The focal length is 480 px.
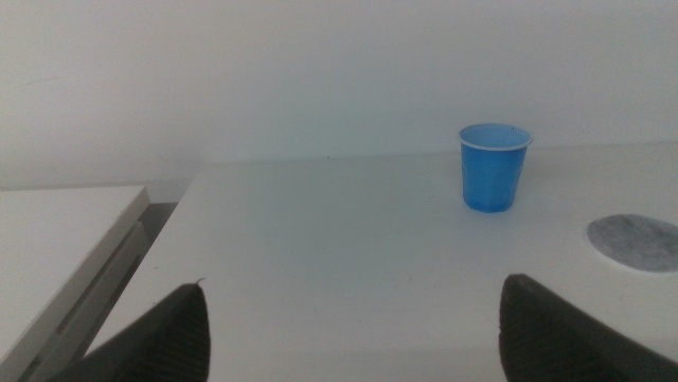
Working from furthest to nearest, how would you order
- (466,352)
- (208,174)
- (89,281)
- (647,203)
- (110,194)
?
(208,174)
(110,194)
(647,203)
(89,281)
(466,352)

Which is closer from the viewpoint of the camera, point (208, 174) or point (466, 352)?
point (466, 352)

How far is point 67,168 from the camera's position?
26.10 inches

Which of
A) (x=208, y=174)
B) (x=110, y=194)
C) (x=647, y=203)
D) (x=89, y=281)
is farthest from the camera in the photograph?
(x=208, y=174)

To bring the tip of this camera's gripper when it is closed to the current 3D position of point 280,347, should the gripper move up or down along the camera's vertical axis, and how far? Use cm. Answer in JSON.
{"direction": "down", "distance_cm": 8.4}

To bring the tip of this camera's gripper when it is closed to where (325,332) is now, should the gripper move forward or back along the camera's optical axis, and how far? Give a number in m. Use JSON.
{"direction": "forward", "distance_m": 0.241}

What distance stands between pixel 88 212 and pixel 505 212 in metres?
0.46

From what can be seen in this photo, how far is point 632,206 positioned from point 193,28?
0.52 metres

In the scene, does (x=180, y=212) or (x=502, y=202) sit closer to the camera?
(x=502, y=202)

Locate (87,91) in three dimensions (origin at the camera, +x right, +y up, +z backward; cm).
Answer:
(-32.5, 12.8, -60.9)

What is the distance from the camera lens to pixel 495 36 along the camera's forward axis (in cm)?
57.2

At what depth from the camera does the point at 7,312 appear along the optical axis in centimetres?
39.9

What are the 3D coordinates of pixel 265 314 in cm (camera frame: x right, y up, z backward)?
(-6.3, -9.7, -38.3)

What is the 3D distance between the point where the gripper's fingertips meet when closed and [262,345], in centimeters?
25.7

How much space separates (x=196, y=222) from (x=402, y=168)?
0.26 meters

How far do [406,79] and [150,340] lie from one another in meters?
0.55

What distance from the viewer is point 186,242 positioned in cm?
48.9

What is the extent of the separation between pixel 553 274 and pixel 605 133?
31.8 centimetres

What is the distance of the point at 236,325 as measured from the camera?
0.37 m

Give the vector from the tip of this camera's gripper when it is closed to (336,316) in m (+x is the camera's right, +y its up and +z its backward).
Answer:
(-0.010, -0.068, -0.256)

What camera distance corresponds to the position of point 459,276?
410 millimetres

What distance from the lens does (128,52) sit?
585mm

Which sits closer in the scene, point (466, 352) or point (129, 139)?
point (466, 352)

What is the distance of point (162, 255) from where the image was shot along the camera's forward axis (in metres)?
0.47

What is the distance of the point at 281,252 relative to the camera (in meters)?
0.46

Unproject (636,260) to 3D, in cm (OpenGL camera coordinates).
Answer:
(24.7, -5.7, -40.8)

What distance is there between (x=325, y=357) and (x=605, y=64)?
49.6 cm
